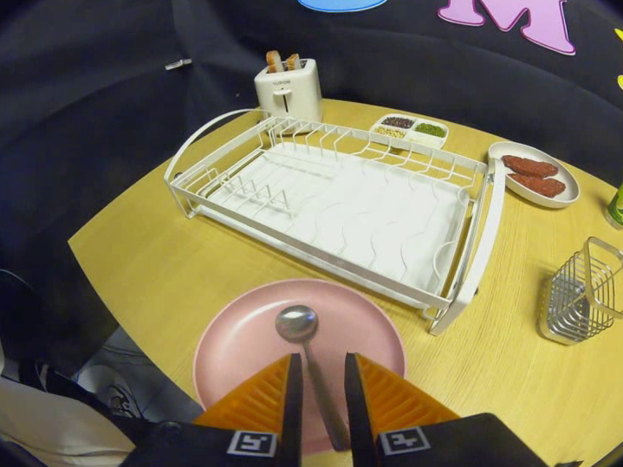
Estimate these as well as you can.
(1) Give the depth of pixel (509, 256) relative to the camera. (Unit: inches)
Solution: roughly 12.2 in
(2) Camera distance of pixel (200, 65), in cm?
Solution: roughly 76.5 cm
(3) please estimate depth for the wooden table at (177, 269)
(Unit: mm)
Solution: roughly 366 mm
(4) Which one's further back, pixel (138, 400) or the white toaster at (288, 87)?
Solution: pixel (138, 400)
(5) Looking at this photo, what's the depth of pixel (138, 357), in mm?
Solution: roughly 913 mm
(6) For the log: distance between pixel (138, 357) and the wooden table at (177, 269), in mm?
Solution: roughly 931 mm
